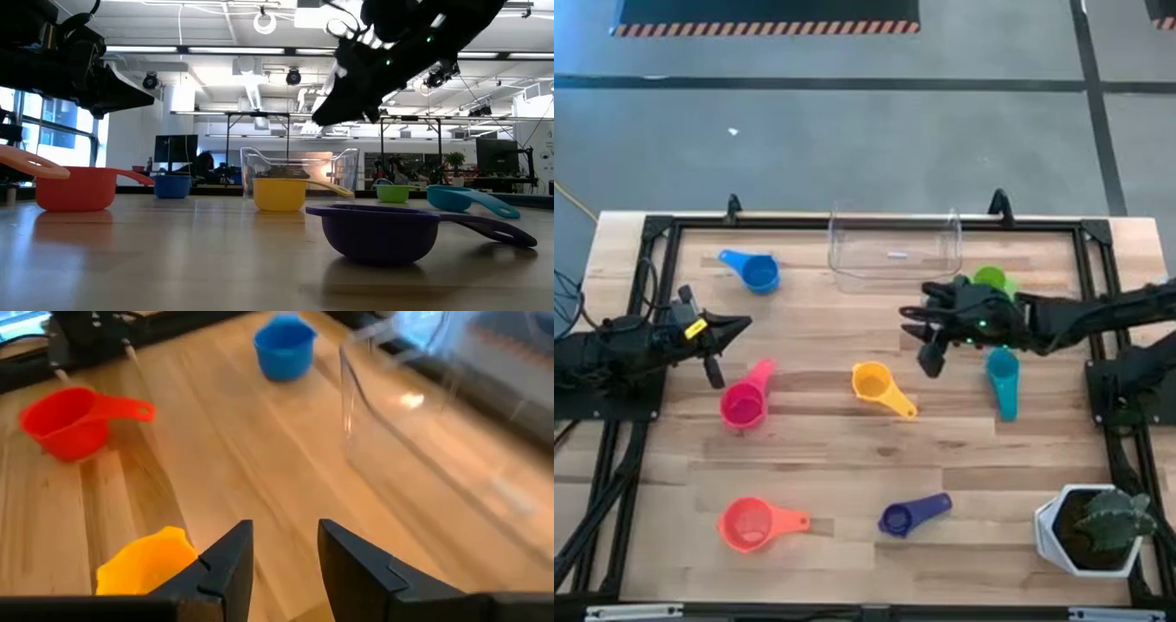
- the depth at the yellow cup at 143,562 in millimetres?
- 220 millimetres.
- Should you shift left or right to be lined up with the yellow cup at 143,562?
- Left.
